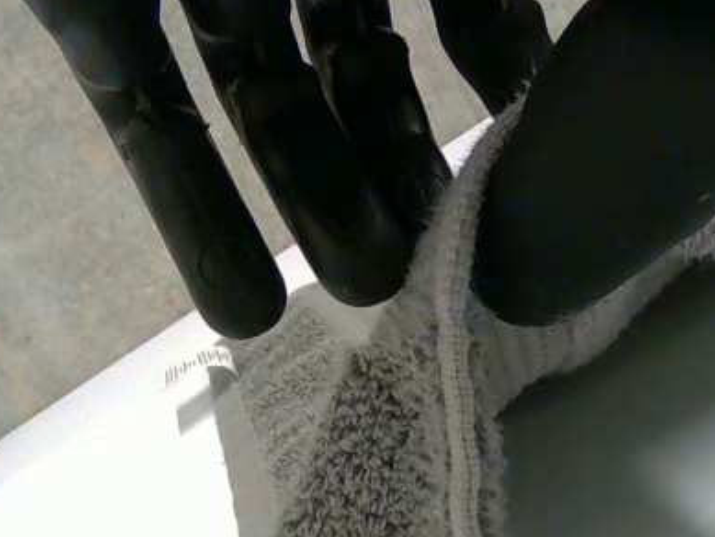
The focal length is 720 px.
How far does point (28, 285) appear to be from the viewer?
2.046 feet

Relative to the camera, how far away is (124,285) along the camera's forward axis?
0.639 meters

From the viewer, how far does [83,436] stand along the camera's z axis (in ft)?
1.677

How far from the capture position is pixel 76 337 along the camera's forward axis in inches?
25.08

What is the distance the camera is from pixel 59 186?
0.617 m

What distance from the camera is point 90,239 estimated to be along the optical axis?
0.628 meters

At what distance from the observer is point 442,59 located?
0.669m

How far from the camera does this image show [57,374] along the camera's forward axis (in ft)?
2.091

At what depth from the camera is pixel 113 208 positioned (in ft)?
2.061

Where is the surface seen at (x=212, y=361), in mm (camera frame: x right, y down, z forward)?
(-96, 63, 497)

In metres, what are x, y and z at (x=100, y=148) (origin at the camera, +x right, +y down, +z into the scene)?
(-0.206, -0.096, 0.619)

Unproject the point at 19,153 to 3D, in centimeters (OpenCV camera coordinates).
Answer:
(-26.3, -8.9, 60.8)
